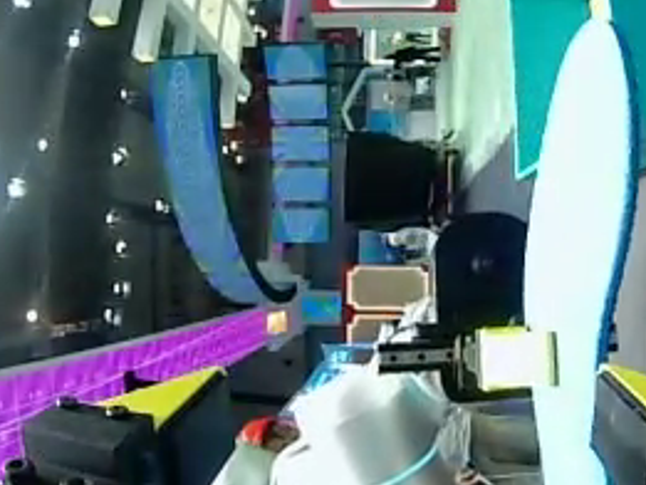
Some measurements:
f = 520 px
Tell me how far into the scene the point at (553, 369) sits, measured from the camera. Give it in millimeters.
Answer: 178 mm
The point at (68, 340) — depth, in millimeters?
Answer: 6979 mm
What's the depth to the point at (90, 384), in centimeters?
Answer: 728 cm
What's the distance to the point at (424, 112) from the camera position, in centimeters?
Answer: 783 cm
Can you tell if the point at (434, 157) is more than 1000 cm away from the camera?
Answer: no
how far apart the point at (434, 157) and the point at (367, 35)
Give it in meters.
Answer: 2.34 m
